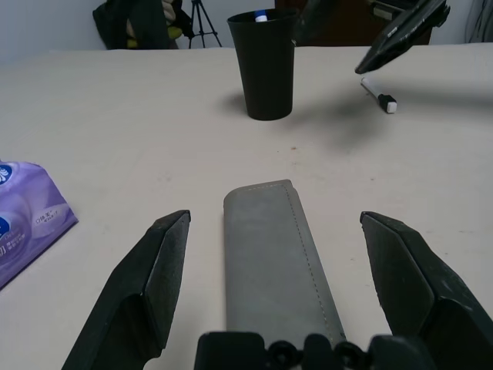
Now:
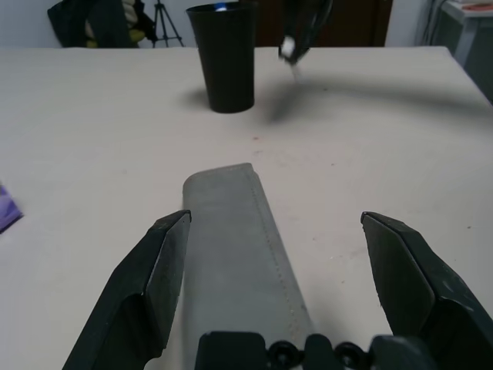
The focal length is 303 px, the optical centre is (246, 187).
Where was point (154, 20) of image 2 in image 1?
[191, 16]
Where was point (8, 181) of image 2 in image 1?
[63, 186]
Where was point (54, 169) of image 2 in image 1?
[102, 176]
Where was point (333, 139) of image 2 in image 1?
[374, 151]
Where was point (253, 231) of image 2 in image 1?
[293, 253]
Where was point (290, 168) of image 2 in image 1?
[328, 182]
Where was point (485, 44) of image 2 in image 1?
out of view
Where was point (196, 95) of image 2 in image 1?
[233, 101]
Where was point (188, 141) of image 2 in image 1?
[227, 150]
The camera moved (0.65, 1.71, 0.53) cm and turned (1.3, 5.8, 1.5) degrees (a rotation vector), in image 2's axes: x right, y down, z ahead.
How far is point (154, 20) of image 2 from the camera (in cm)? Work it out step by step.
Match in image 1: (191, 16)
Lens distortion: small
Without the rotation = (191, 16) rotated by (-1.3, -5.8, -1.5) degrees = (155, 23)
Parallax in y = 23 - 20 = 3 px, too small to triangulate
Depth ≈ 212.3 cm
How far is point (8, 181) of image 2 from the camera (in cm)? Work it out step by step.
Match in image 1: (63, 186)
Lens distortion: too large to triangulate
Depth ≈ 29.0 cm
